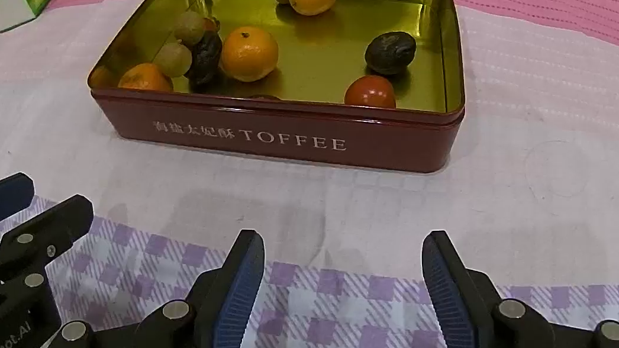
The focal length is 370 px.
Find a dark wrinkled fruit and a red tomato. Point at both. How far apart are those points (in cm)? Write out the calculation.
Dark wrinkled fruit: at (392, 51), depth: about 23.8 cm
Red tomato: at (368, 92), depth: about 21.2 cm
Difference in the image plane: about 3.6 cm
Depth difference = 23.8 - 21.2 = 2.6 cm
Straight-line distance = sqrt(difference in the image plane^2 + depth difference^2) = sqrt(3.6^2 + 2.6^2) = 4.4 cm
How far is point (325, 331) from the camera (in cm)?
16.1
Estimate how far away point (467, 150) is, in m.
0.220
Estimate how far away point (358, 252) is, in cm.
18.5
